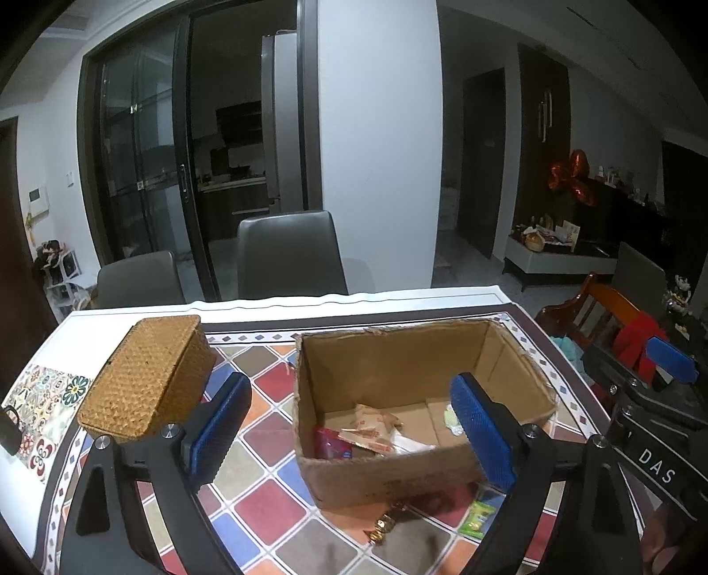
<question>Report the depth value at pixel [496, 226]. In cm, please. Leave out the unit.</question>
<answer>245.9</answer>
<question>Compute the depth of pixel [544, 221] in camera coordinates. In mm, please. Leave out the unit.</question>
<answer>2034</answer>
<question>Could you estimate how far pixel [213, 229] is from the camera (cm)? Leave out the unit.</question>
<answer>317.0</answer>
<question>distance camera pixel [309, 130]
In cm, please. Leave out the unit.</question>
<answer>106.0</answer>
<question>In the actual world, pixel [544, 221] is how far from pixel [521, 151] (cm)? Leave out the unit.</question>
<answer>70.1</answer>
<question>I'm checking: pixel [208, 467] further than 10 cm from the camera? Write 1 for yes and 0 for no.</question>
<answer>0</answer>
